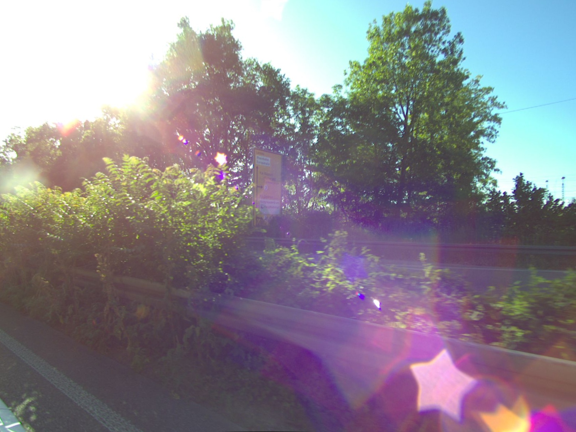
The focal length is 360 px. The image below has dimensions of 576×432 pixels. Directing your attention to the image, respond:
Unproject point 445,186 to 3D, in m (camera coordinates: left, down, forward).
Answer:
(-10.70, -1.95, 25.04)

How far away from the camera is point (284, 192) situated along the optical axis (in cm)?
2627

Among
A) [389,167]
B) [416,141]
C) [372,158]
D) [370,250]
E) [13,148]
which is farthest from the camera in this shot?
[13,148]

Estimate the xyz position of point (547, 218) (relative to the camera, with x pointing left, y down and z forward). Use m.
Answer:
(-11.00, 0.10, 15.88)

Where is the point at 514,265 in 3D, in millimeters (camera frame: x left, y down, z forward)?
(-8466, 1787, 13957)

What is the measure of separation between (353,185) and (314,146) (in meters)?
4.90

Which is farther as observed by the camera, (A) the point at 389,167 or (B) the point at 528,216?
(A) the point at 389,167

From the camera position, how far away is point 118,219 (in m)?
4.75

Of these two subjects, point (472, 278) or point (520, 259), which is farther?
point (520, 259)

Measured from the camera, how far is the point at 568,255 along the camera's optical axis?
46.6ft

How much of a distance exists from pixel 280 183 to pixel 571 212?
16338 mm

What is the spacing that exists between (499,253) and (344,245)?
46.0ft

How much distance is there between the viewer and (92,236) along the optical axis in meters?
5.13

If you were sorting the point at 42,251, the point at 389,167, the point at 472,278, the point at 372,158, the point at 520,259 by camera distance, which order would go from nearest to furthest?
the point at 42,251, the point at 472,278, the point at 520,259, the point at 389,167, the point at 372,158

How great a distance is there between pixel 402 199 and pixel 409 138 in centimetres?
474

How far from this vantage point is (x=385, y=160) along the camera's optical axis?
2574 centimetres

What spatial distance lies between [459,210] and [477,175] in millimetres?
11855

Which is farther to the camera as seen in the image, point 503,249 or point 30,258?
point 503,249

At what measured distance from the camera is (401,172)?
2639cm

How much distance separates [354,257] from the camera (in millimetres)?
3437

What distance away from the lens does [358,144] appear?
994 inches

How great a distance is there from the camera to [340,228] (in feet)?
11.5

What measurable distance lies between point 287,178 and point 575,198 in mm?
16286
